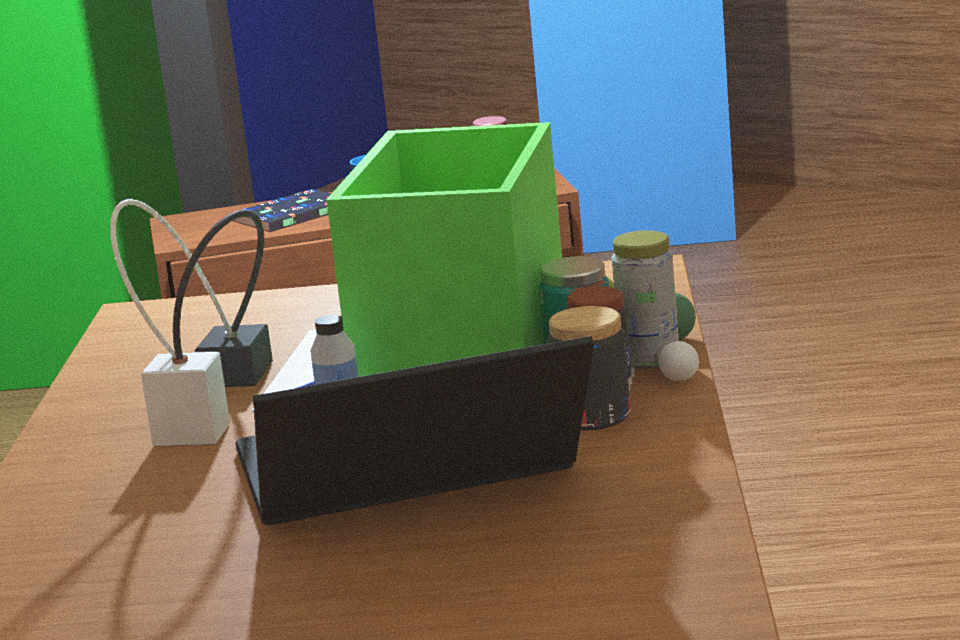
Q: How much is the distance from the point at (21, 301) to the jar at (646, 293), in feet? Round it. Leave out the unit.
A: 9
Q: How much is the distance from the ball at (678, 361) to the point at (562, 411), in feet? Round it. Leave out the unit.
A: 1
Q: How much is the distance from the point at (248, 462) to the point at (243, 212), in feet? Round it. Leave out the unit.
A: 1
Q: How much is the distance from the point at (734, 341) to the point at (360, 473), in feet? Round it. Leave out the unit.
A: 9
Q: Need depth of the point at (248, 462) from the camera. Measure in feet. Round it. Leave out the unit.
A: 7
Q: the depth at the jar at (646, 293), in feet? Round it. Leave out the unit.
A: 7
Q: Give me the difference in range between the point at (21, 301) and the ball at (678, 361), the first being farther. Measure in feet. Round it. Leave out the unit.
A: 8
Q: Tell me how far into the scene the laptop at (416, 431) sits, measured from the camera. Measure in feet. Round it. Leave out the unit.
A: 6
